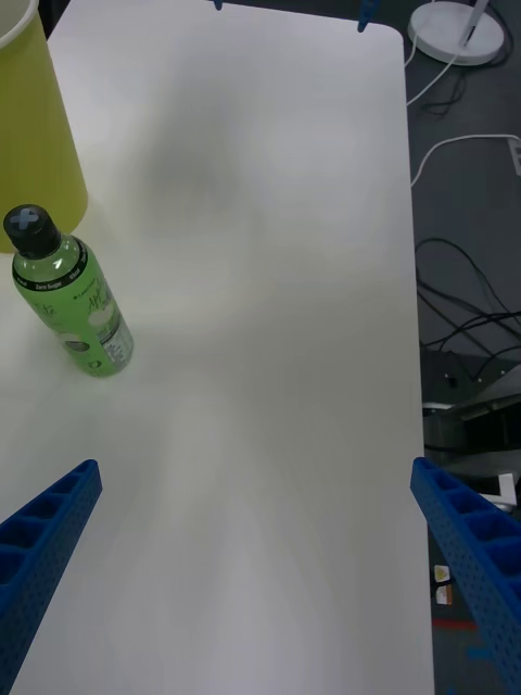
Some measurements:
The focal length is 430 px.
Operator: Tell me the distance from the viewpoint to the yellow-green cup at (x=36, y=130). [centimeters]
Robot: 41
Operator: How far off is pixel (x=453, y=97) from whoever took this picture (centimeters)?
Robot: 199
Operator: what depth is pixel (x=238, y=618) at
[centimeters]
Robot: 37
Operator: Determine the additional camera distance of pixel (x=487, y=86) over pixel (x=142, y=359). [centimeters]
Robot: 157
Operator: So how far away from us is pixel (x=410, y=539) in this picture (centimeters)?
Robot: 40
Operator: Camera distance of pixel (x=252, y=559) (centimeters)?
Robot: 39
Operator: How far off is pixel (x=468, y=219) from whoever took this picture (centimeters)?
Robot: 165
